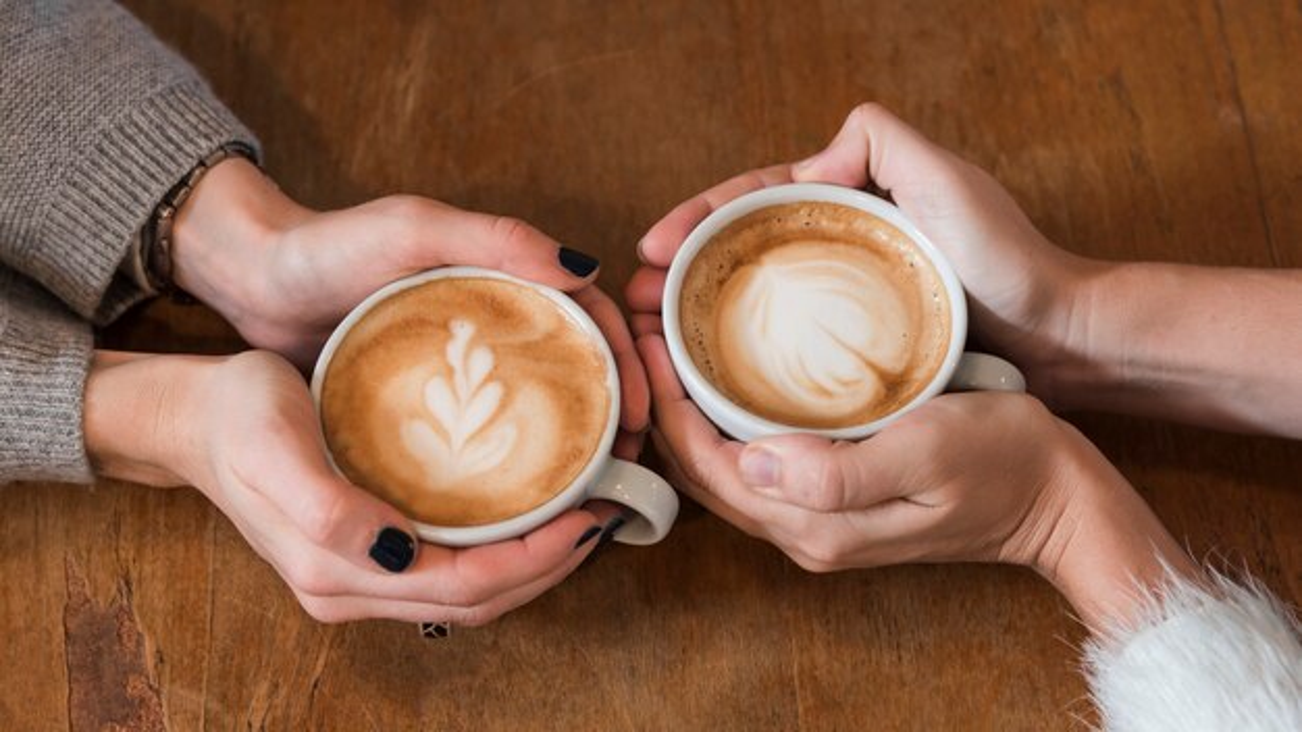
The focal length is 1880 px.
How long is the white coffee cup at x=587, y=483 physically? A rough figure will do.
roughly 5 inches
How far into the scene is the beaded bracelet at x=169, y=219, counting from the camera? A rough figure will do.
roughly 26 inches
